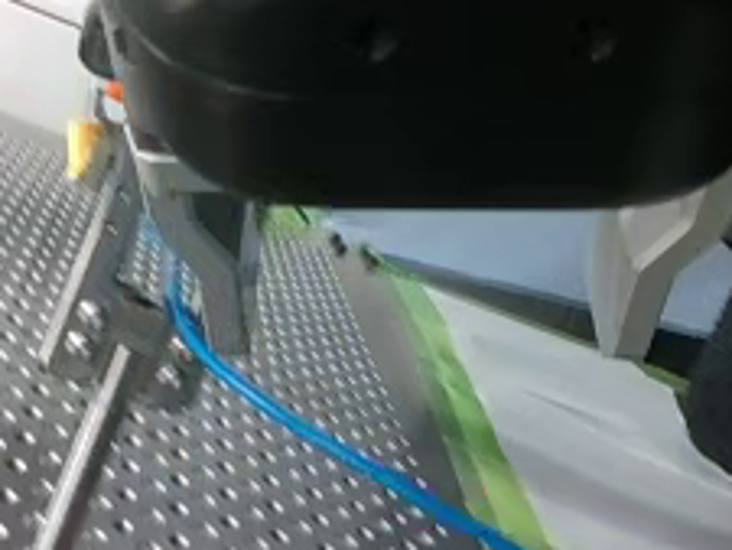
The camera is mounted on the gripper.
Q1. From the camera, how far is pixel [17, 515]?
A1. It's about 32.4 centimeters away.

Q2. what depth is pixel [362, 392] at
A2. It's about 55.5 centimeters away.

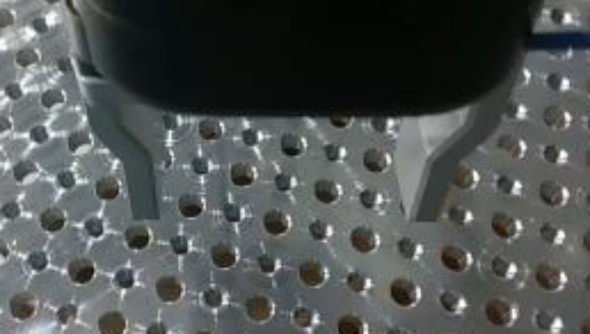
Q3. From the camera, how far is pixel [115, 186]?
A3. It's about 22.8 centimeters away.

Q4. what depth is pixel [257, 138] at
A4. It's about 23.5 centimeters away.

